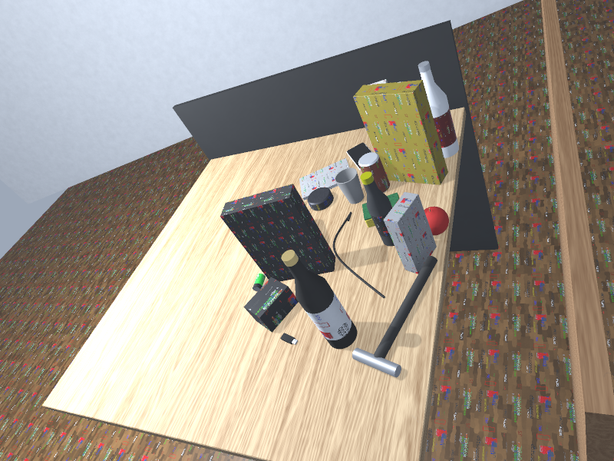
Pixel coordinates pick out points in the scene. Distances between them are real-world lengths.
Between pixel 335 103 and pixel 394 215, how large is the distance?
0.799 m

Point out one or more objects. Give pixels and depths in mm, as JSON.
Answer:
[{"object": "box", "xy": [278, 232], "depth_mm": 1116}, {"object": "can", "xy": [376, 168], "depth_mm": 1287}, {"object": "book", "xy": [321, 178], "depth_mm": 1531}]

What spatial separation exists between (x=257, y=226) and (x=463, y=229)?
1156 mm

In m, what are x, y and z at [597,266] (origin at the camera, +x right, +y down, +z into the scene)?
(1.148, 0.144, 1.691)

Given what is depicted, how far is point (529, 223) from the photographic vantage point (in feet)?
6.463

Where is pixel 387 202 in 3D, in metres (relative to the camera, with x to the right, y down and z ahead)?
(0.204, -0.071, 1.090)

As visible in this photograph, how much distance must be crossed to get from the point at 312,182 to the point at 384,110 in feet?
1.457

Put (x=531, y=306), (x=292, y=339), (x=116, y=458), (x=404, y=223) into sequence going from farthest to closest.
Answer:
1. (x=116, y=458)
2. (x=531, y=306)
3. (x=292, y=339)
4. (x=404, y=223)

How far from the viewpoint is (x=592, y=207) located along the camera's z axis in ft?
6.201

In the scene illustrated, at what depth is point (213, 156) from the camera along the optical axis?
2.054 metres

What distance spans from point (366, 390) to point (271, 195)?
50.4cm

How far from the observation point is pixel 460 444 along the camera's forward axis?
146.1 cm

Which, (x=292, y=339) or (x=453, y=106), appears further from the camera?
(x=453, y=106)

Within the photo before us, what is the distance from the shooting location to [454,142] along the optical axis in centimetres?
131.1

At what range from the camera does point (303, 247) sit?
1.144m

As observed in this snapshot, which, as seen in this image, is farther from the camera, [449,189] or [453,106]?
[453,106]

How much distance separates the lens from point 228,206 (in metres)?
1.119

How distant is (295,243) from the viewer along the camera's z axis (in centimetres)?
113.8
